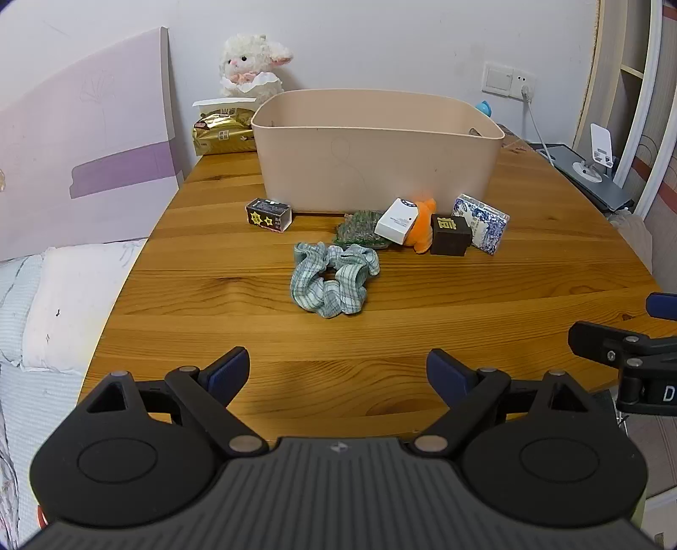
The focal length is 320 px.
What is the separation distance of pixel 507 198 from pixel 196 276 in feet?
1.41

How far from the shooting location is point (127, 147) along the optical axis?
1.916 ft

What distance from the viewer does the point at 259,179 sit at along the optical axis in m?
0.44

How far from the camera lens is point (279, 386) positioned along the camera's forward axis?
22.0 centimetres

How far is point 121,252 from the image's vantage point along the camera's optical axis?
700 millimetres

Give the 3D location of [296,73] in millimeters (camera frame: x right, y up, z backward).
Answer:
(-99, 465, -615)

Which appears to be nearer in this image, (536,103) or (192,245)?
(192,245)

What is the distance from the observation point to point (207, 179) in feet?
1.50

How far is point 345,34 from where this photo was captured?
554mm

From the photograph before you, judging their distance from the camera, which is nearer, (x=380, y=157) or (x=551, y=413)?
(x=551, y=413)

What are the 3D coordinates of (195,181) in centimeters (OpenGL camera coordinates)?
(-23.0, 15.1, -45.4)

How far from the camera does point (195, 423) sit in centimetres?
6.8

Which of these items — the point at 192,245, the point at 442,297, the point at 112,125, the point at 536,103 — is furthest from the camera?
the point at 536,103

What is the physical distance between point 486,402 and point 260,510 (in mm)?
64

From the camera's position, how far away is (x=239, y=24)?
510 millimetres

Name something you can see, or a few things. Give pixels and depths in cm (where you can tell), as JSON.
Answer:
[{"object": "checked green scrunchie", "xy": [332, 279]}, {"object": "bed", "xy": [54, 296]}, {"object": "beige plastic bin", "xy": [376, 157], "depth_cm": 29.8}, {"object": "dark brown box", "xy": [450, 235], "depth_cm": 30.4}, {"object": "white box", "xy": [398, 220], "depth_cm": 30.4}, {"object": "white plush lamb", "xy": [249, 65], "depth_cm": 50.4}]

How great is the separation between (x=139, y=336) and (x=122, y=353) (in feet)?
0.08

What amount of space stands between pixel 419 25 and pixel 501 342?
696mm
